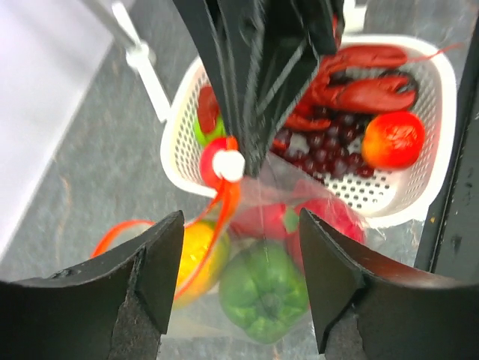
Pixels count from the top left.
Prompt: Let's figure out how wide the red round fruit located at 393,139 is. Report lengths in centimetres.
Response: approximately 6.8 centimetres

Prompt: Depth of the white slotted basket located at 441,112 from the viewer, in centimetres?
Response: approximately 31.7 centimetres

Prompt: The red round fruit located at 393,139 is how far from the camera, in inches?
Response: approximately 13.0 inches

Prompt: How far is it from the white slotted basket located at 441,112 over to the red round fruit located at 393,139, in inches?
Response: approximately 2.2 inches

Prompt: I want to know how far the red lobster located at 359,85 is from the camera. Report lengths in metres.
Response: approximately 0.343 metres

